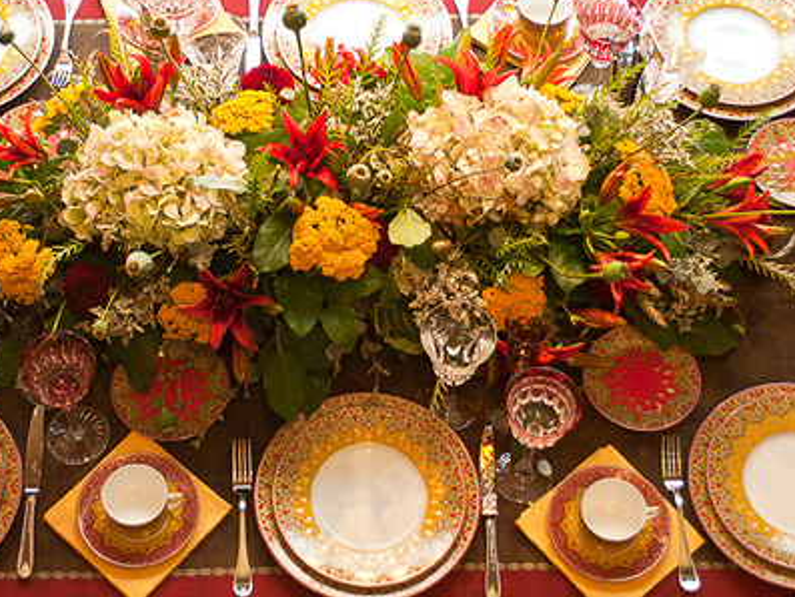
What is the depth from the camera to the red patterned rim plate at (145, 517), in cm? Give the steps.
Opposite edges: (76, 512), (200, 512)
Physical span across the line of sight ≈ 20.8 cm
Apparent span = 200 - 76 = 124 px
Focal length ≈ 1000 px
Depth = focal length · physical span / apparent span = 1000 · 20.8 / 124 = 167.7 cm
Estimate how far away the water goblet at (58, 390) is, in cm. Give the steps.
Opposite edges: (50, 331), (76, 466)
Physical span across the line of sight ≈ 24.2 cm
Apparent span = √((76 - 50)² + (466 - 331)²) = 137 px
Depth = focal length · physical span / apparent span = 1000 · 24.2 / 137 = 176.6 cm
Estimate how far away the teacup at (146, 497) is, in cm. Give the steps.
Opposite edges: (99, 500), (183, 500)
Physical span across the line of sight ≈ 14.1 cm
Apparent span = 183 - 99 = 84 px
Depth = focal length · physical span / apparent span = 1000 · 14.1 / 84 = 167.9 cm
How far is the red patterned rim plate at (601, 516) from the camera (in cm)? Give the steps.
Opposite edges: (545, 521), (673, 521)
Physical span across the line of sight ≈ 21.3 cm
Apparent span = 673 - 545 = 128 px
Depth = focal length · physical span / apparent span = 1000 · 21.3 / 128 = 166.4 cm
